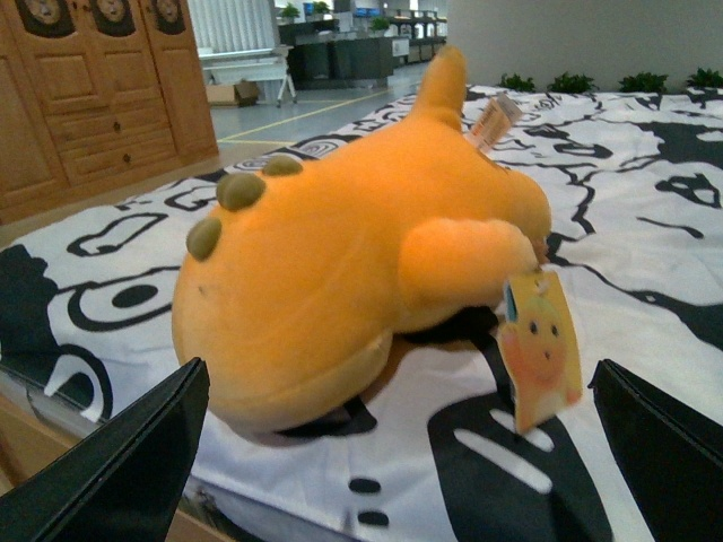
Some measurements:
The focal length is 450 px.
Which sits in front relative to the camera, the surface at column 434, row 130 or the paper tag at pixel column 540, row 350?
paper tag at pixel column 540, row 350
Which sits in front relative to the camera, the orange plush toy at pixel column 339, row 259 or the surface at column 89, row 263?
orange plush toy at pixel column 339, row 259
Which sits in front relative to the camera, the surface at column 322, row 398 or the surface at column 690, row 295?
surface at column 322, row 398
